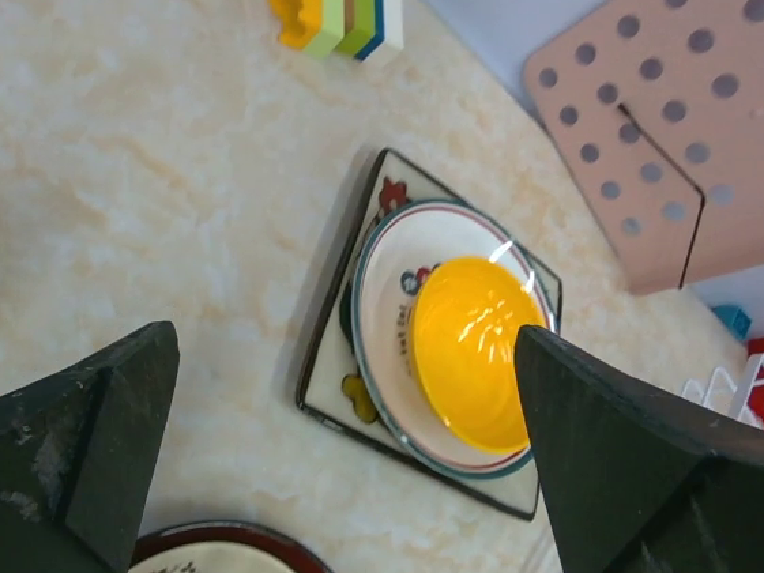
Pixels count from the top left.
How far is the brown-rimmed plate @ (233, 531) from the end of the gripper fingers in cm? Answer in a sentence. Right now, the brown-rimmed plate @ (233, 531) is 19.5 centimetres from the gripper tips.
